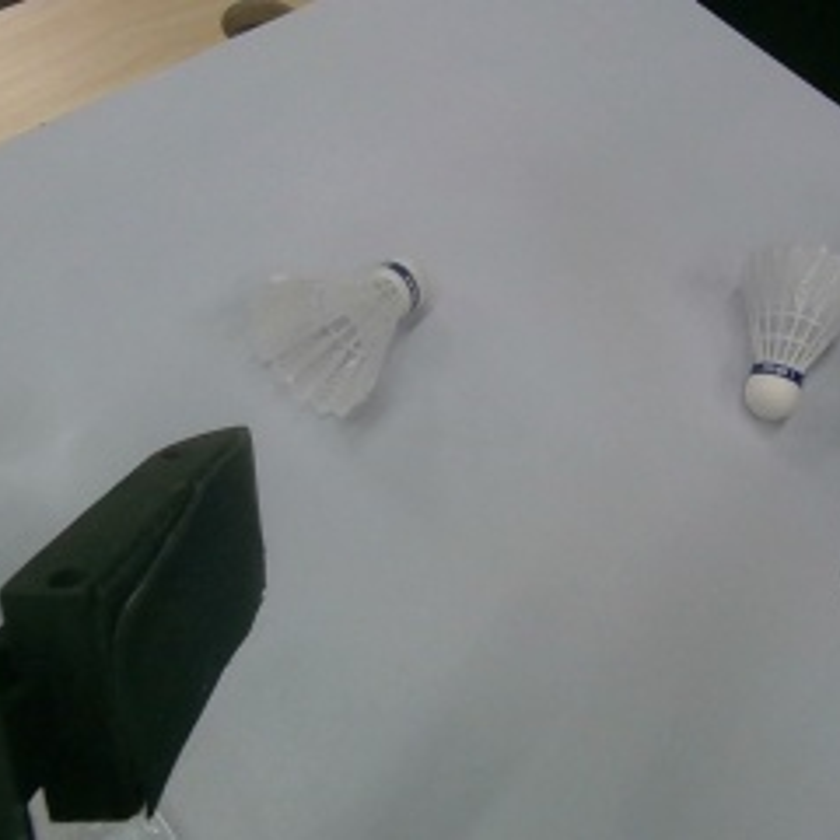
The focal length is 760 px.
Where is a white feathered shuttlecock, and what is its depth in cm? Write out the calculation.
Location: (327, 323)
Endpoints: (273, 283), (386, 352)
Apparent size = sqrt((386 - 273)^2 + (352 - 283)^2) = 132 px
True size ≈ 5.5 cm
Distance from the camera = focal length * true size / apparent size = 760 * 5.5 / 132 = 31.7 cm
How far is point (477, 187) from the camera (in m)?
0.41
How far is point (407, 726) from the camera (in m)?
0.28
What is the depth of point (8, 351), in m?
0.31
